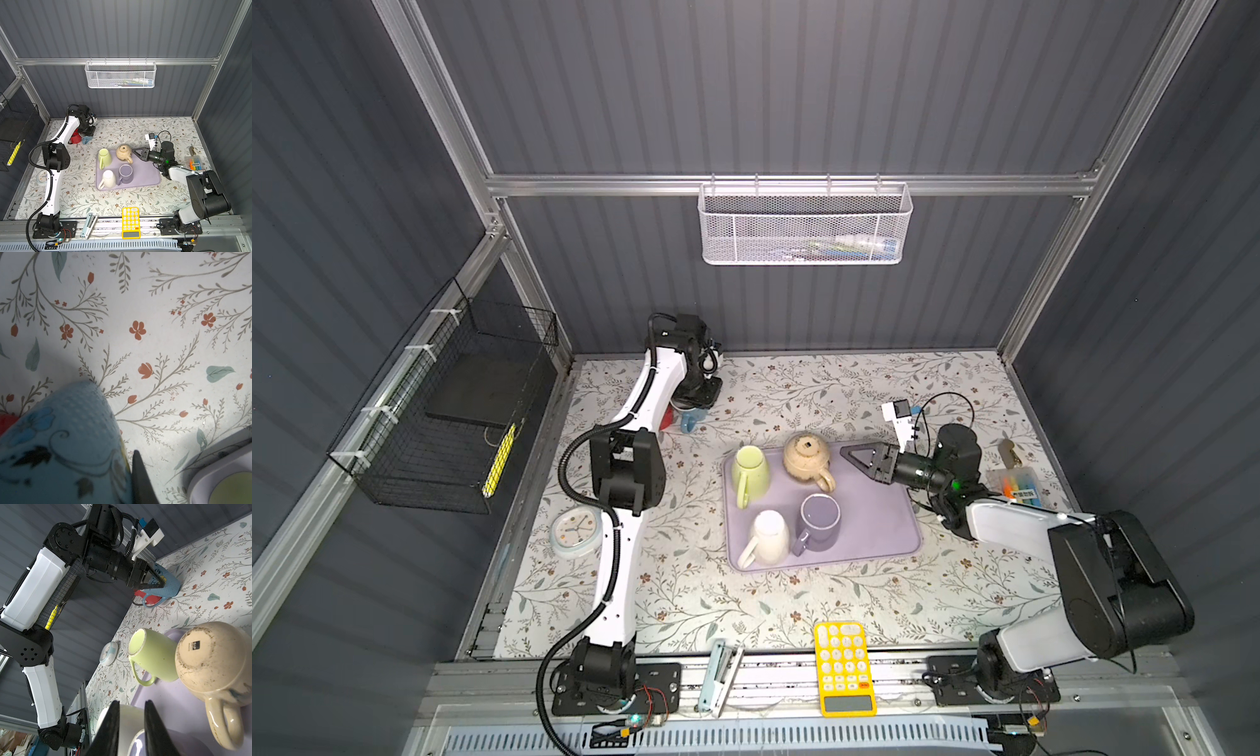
Which way must you shift to be aligned with the blue mug at x=173, y=585: left or right?

right

At what distance from the camera does the blue mug at x=173, y=585 appear?

41.1 centimeters

